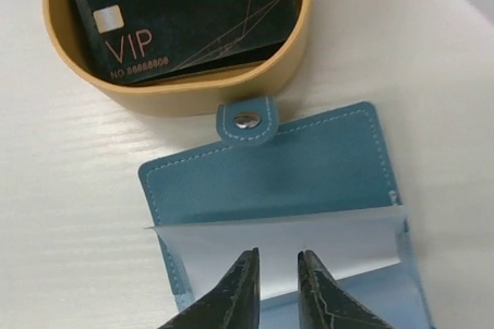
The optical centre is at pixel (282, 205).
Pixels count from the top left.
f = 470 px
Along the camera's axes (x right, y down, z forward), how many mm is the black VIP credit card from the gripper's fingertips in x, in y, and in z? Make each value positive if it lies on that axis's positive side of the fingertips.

(-37, -99, 42)

